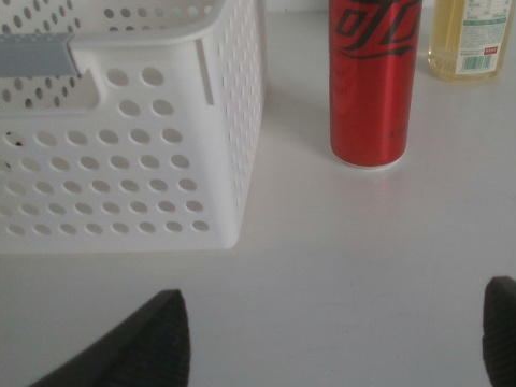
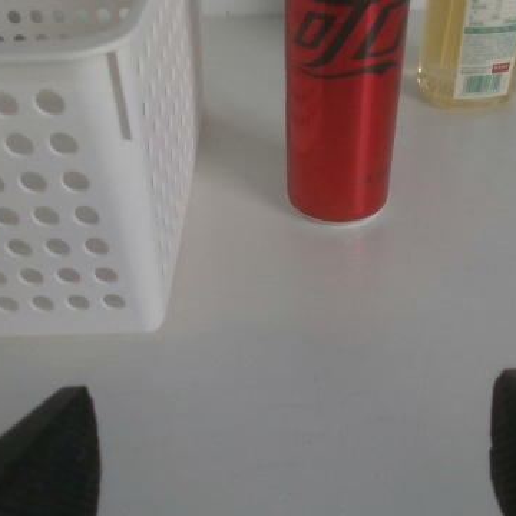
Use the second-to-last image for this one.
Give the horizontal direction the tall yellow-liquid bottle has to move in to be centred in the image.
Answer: left
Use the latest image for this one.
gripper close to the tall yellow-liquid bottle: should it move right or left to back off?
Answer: left
